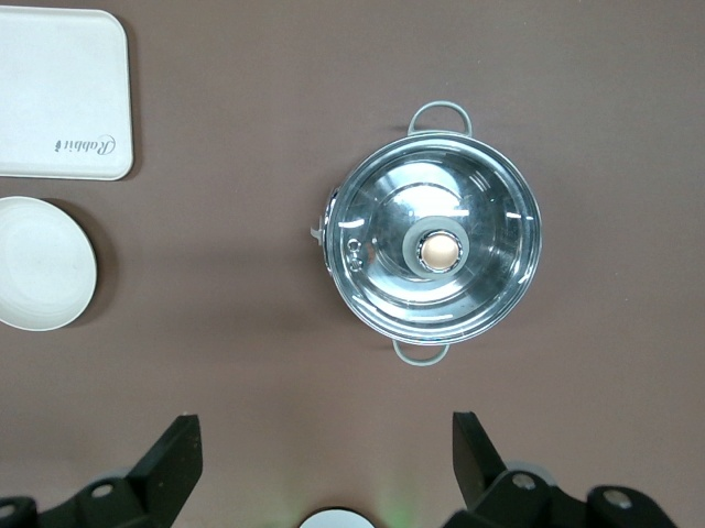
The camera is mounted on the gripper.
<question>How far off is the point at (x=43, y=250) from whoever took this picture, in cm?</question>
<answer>62.8 cm</answer>
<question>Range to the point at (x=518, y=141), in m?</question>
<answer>0.582 m</answer>
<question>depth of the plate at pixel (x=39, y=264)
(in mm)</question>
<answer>632 mm</answer>
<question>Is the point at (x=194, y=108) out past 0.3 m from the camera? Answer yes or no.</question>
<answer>yes</answer>
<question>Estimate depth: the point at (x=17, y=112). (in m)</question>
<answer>0.590 m</answer>
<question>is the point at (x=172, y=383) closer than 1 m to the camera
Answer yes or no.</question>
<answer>yes</answer>
